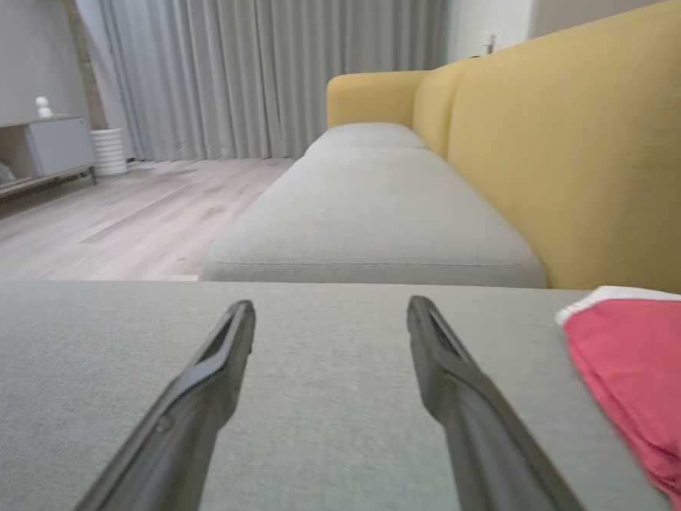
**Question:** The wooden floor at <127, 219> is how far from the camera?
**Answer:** About 199.7 centimeters.

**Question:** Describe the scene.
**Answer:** A gripper with two dark fingers is over the grey seat of a sofa with a yellow back. A folded red and white cloth lies on the right. Behind are a pale wooden floor, long grey curtains, a low cabinet and a white pot.

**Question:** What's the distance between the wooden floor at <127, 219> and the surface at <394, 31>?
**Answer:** About 271.6 centimeters.

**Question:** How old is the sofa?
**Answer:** The photo can't tell its age.

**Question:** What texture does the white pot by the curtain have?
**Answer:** Horizontal ridges

